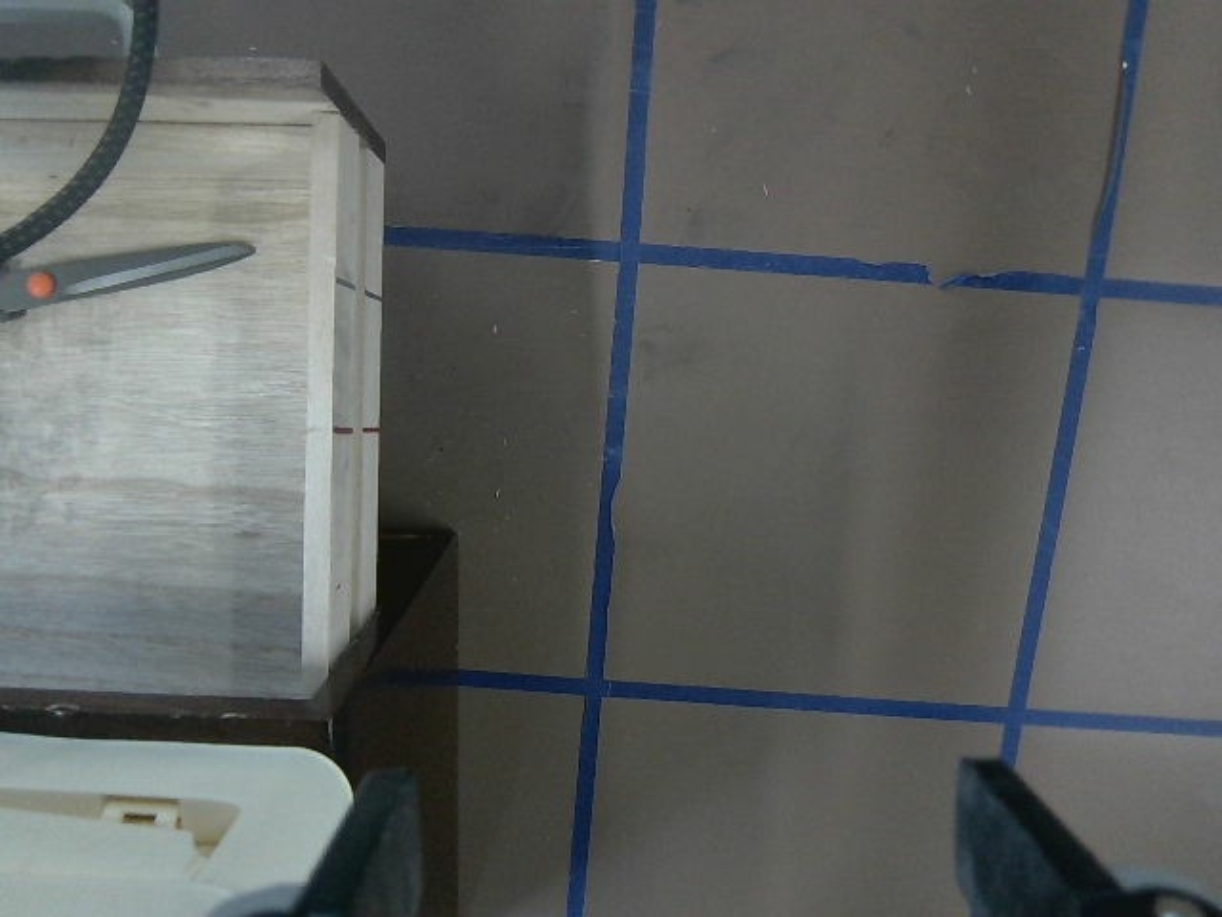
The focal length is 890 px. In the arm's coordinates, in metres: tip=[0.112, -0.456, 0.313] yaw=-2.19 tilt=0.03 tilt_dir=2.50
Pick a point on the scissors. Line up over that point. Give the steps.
Scissors: at (27, 287)
Spot straight below the gripper: (642, 488)
Offset right in the image ≈ -0.241 m
Offset up in the image ≈ 0.106 m
Image right, in the arm's axes = (cos(yaw), sin(yaw)) = (cos(-2.19), sin(-2.19)) = (-0.580, -0.814)
Image up, in the arm's axes = (-sin(yaw), cos(yaw)) = (0.814, -0.580)
Move = offset right × image right + offset up × image up = -0.241 × (-0.580, -0.814) + 0.106 × (0.814, -0.580) = (0.226, 0.135) m
Target = tip + move = (0.112, -0.456) + (0.226, 0.135) = (0.338, -0.321) m
Distance to move = √(0.226² + 0.135²) = 0.263 m
Lined up before the move (within 0.02 m)? 0.263 ≥ 0.02, so no
